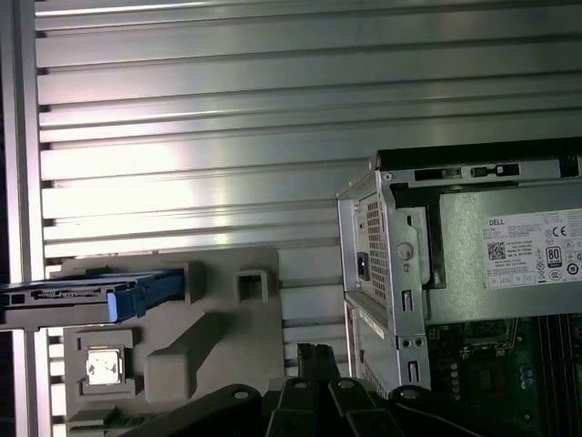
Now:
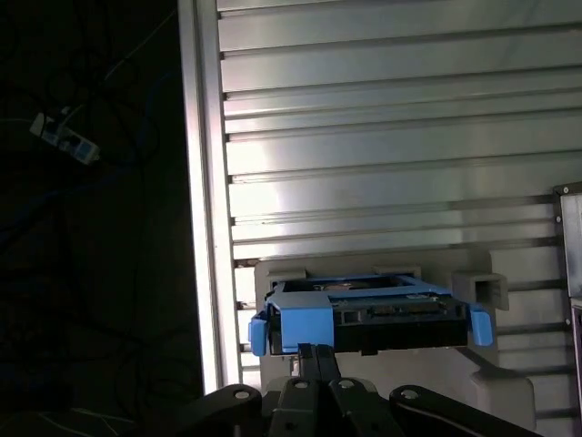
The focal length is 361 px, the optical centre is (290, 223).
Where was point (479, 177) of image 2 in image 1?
[270, 183]
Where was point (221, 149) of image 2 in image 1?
[36, 156]
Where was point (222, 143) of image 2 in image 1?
[37, 150]
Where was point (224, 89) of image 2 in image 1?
[40, 102]
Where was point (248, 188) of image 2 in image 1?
[64, 192]
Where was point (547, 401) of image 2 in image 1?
hidden
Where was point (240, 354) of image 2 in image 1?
[51, 345]
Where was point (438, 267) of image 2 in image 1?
[230, 264]
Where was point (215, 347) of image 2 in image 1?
[26, 338]
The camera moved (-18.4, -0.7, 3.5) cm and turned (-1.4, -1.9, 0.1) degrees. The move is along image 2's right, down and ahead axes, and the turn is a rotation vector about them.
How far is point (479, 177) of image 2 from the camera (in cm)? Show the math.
Same point in image 1: (270, 183)
Lens distortion: small
Without the rotation = (270, 183) rotated by (1.4, 1.9, -0.1) degrees = (282, 174)
Disparity in x = 282 - 479 = -197 px
Pixels from centre = 282 - 290 = -8 px
Depth = (focal length * move right - pixels from centre * move ahead) / disparity = (361 * (-18.4) - (-8) * 3.5) / (-197) = (-6642.4 - (-28)) / (-197) = -6614.4 / (-197) = 33.6 cm
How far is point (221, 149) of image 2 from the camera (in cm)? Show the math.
Same point in image 1: (36, 156)
Lens distortion: small
Without the rotation = (36, 156) rotated by (1.4, 1.9, -0.1) degrees = (52, 149)
Disparity in x = 52 - 221 = -169 px
Pixels from centre = 52 - 290 = -238 px
Depth = (focal length * move right - pixels from centre * move ahead) / disparity = (361 * (-18.4) - (-238) * 3.5) / (-169) = (-6642.4 - (-833)) / (-169) = -5809.4 / (-169) = 34.4 cm
